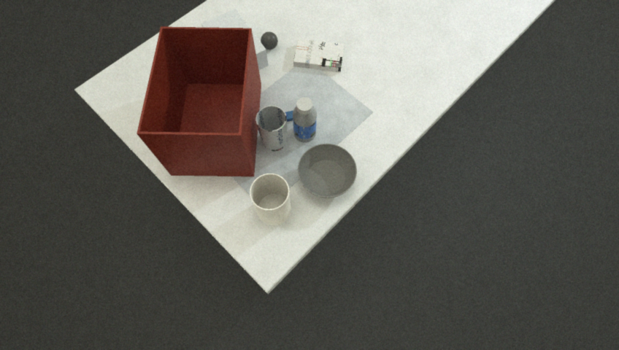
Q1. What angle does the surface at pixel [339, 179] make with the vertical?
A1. 90 degrees

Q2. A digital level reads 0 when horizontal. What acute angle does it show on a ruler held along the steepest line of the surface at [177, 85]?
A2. 90 degrees

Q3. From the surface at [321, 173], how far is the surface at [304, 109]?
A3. 134 mm

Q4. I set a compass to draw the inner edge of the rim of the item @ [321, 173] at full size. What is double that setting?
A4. 109 mm

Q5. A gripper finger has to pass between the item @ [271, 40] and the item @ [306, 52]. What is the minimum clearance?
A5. 45 mm

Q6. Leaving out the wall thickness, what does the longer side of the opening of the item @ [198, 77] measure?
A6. 218 mm

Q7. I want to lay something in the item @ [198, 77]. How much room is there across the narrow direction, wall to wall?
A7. 159 mm

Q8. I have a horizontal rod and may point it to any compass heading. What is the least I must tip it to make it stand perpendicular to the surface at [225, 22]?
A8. 90 degrees

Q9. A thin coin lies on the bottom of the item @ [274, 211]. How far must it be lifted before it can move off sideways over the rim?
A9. 93 mm

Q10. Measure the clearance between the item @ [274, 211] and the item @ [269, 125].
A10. 89 mm

